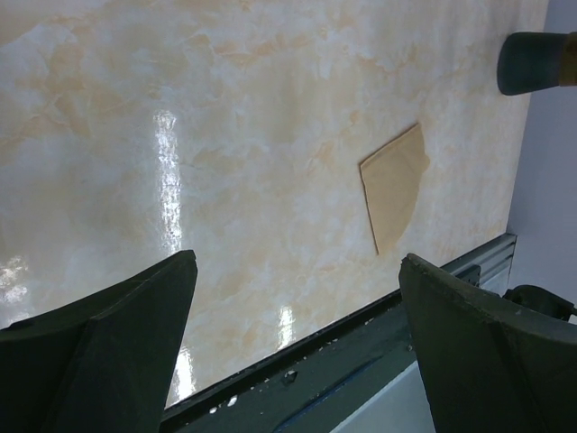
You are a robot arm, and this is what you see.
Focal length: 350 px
**Question:** Quick one: depth of the surface at x=560, y=152 in inches? No need to be exact.
**Answer:** 26

**Question:** For this image, determine the depth of the surface at x=265, y=185. (in inches) No need to be exact.
**Answer:** 11

**Question:** Compute the depth of the surface at x=253, y=271 in camera coordinates. (in inches) No need to be exact.
**Answer:** 11

**Question:** How much farther off is the surface at x=364, y=250 than the surface at x=198, y=24 in inches? No need to be exact.
**Answer:** 7

**Question:** Any idea how far the surface at x=198, y=24 is from the surface at x=422, y=254 in inches? No need to be exact.
**Answer:** 15

**Question:** I'm checking: the surface at x=416, y=181 further than 9.2 inches from the camera? Write 1 for yes and 0 for no.
**Answer:** 1

**Question:** how far away is the surface at x=265, y=185 from the surface at x=416, y=181
(in inches) No need to be exact.
**Answer:** 9

